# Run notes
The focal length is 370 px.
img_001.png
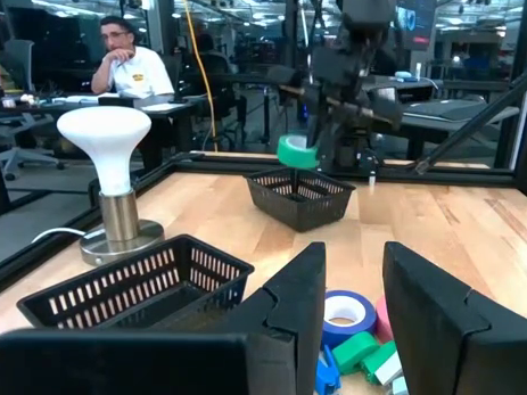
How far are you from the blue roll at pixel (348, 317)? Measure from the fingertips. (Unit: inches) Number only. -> 10.1
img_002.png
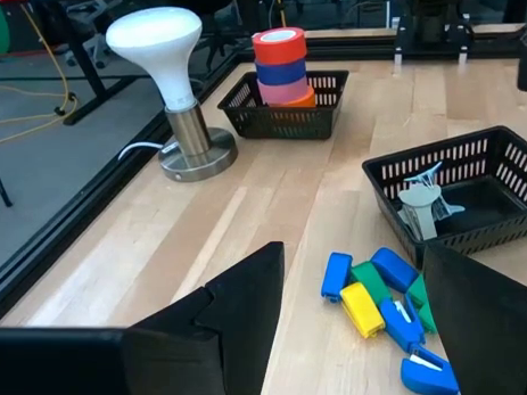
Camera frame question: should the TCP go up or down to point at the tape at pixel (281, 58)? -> up
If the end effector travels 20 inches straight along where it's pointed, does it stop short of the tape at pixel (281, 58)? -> No
